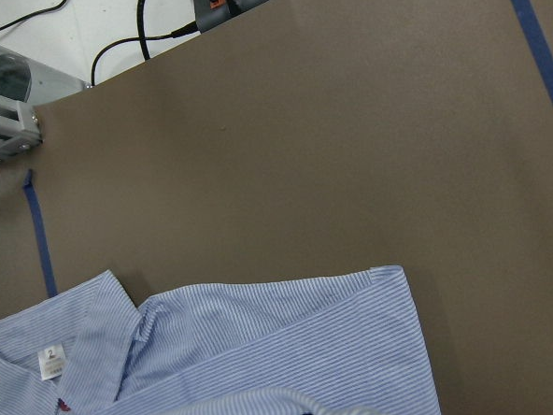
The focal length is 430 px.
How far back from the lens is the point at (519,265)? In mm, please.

Close to 259 mm.

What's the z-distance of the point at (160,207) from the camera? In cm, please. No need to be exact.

34 cm from the camera.

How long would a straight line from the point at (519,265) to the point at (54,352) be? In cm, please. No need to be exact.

35 cm

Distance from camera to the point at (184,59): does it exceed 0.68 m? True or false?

False

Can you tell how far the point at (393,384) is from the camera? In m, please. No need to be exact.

Roughly 0.27 m.

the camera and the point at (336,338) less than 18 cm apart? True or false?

False

